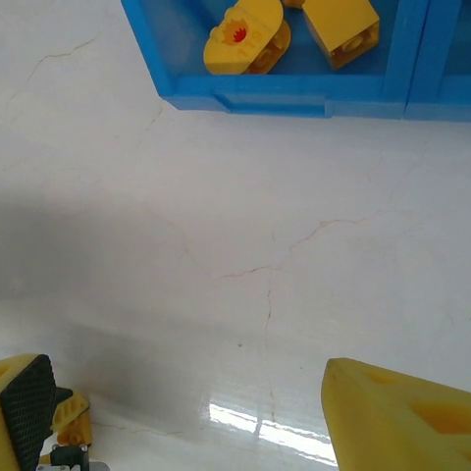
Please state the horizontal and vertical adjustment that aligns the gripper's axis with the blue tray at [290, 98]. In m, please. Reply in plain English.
The alignment correction needed for the blue tray at [290, 98] in the gripper frame is 0.064 meters to the right and 0.042 meters up.
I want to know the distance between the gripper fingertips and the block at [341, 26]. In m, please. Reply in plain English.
The block at [341, 26] lies roughly 0.236 meters from the fingertips.
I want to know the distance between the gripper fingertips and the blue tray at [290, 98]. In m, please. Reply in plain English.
The blue tray at [290, 98] lies roughly 0.193 meters from the fingertips.
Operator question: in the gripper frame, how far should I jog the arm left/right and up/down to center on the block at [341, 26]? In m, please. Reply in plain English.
To center the block at [341, 26] on the tool axis, the gripper moves 0.096 meters to the right and 0.081 meters up.
